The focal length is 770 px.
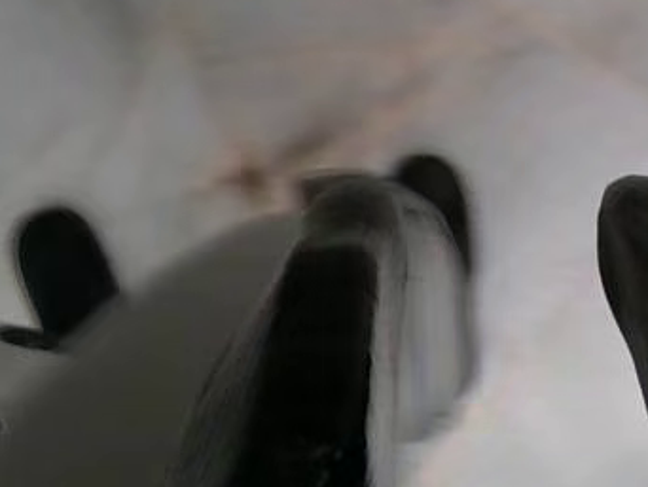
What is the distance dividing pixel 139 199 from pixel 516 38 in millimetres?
337

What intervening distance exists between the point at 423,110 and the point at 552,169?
11.3 cm

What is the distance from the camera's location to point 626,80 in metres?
0.569

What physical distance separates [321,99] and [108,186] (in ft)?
0.639

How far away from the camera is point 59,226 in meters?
0.683

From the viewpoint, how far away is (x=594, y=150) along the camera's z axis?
58.3cm

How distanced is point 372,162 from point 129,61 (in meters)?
0.220

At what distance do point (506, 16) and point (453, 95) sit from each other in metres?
0.076

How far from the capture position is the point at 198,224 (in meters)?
0.654

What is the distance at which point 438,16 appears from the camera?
58.8cm

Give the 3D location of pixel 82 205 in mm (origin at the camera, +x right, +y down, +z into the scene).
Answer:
(-200, -34, 676)

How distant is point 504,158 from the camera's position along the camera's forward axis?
0.597m

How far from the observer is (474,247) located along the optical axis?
2.008ft

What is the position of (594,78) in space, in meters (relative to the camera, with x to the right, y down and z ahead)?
(0.212, -0.129, 0.574)

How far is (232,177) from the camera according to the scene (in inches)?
25.27

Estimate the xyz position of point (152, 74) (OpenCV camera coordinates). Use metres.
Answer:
(-0.140, -0.140, 0.645)

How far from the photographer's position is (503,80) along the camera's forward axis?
58.7cm
